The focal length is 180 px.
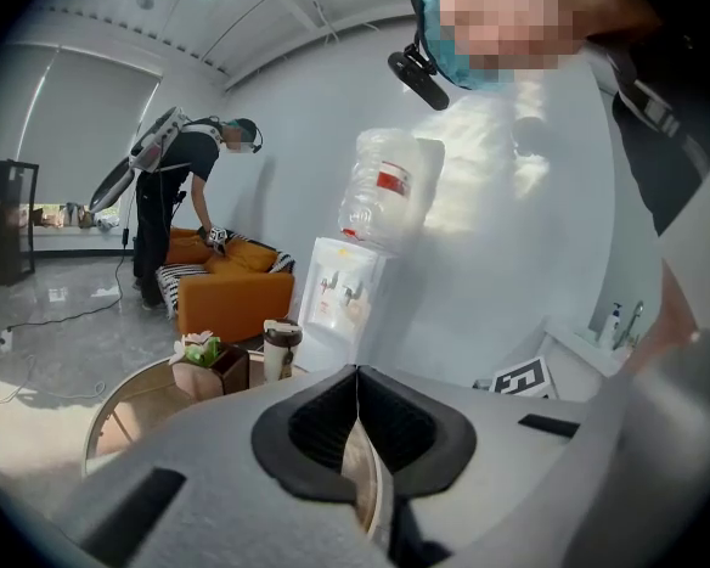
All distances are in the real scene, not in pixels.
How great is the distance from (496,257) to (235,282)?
4.053 feet

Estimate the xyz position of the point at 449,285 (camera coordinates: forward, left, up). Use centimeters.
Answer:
(79.6, -43.5, -0.8)

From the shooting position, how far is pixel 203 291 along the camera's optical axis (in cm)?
69.3

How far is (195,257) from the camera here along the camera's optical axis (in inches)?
43.49

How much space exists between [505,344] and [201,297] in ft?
4.622

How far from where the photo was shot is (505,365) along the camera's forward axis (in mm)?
698

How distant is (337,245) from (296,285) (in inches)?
26.61

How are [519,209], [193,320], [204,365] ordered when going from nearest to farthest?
[204,365], [519,209], [193,320]

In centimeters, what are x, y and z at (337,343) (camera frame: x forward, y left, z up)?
(72.0, 7.0, -24.0)

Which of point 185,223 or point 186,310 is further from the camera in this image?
point 185,223

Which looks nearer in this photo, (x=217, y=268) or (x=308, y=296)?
(x=308, y=296)

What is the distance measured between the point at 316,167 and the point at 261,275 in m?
0.787

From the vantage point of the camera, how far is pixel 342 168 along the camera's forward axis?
992 millimetres

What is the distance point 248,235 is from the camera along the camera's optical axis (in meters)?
1.451

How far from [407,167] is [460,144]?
0.392m

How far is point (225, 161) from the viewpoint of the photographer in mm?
1633

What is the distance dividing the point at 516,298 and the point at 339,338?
2.596 feet

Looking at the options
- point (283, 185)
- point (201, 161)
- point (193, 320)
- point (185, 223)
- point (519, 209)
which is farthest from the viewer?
point (185, 223)

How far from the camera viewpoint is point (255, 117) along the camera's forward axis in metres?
1.374

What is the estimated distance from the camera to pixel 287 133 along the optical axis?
1184 mm

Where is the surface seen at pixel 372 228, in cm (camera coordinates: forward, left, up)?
(66.6, -6.6, 20.9)

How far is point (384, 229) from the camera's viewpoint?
0.680 metres

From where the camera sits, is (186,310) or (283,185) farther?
(283,185)
